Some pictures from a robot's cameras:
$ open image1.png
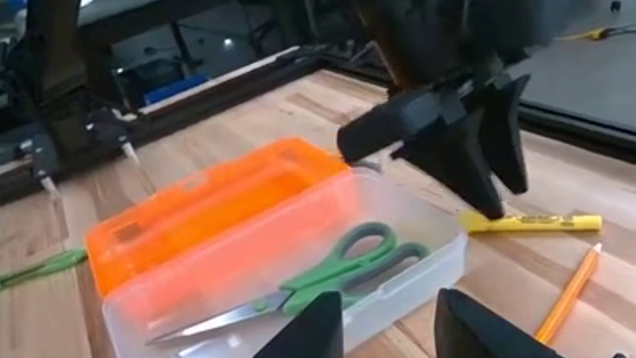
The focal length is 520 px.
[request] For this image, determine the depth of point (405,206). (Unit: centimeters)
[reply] 36.8cm, roughly.
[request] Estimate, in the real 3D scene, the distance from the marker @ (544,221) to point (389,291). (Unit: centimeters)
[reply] It's about 13.3cm.
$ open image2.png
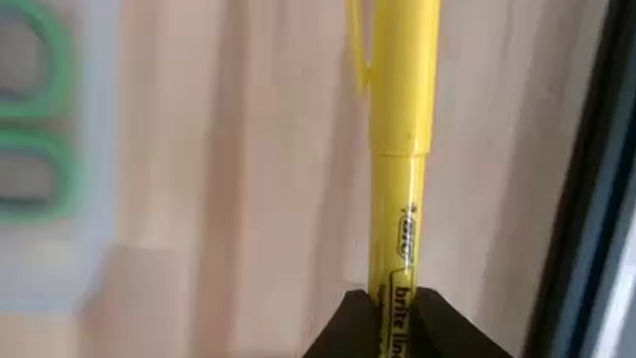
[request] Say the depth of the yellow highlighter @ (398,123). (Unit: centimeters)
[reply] I'd estimate 9.1cm.
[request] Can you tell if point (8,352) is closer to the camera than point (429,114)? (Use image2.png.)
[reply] No
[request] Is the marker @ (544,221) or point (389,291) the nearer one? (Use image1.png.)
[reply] It looks like point (389,291) is nearer.
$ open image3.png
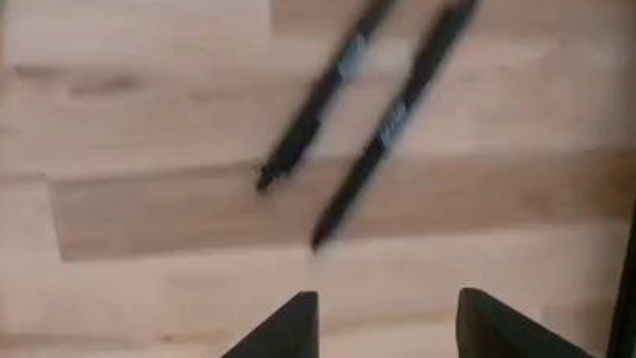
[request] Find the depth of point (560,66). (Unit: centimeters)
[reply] It's 26.2cm away.
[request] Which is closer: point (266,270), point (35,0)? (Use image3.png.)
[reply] Point (35,0) is nearer the lens.
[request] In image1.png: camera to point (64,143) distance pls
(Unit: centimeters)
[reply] 68.1cm from the camera.
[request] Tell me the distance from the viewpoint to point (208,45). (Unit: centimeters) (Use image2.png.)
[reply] 18.6cm, roughly.
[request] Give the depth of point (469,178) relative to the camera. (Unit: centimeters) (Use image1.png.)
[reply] Approximately 31.8cm.
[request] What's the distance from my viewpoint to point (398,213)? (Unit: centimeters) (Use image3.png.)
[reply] Approximately 26.8cm.
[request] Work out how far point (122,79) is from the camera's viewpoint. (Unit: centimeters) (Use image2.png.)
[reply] I'd estimate 18.4cm.
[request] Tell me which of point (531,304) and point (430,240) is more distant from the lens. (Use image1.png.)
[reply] Farther: point (430,240)
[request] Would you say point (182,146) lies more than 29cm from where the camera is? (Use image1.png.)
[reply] Yes
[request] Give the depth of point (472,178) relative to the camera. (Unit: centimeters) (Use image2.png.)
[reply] I'd estimate 20.2cm.
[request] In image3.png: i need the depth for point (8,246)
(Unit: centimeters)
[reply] I'd say 24.0cm.
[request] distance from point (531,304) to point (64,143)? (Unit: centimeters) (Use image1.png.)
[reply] That's roughly 60.5cm.
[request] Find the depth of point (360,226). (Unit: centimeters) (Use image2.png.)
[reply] The camera is 20.1cm from point (360,226).
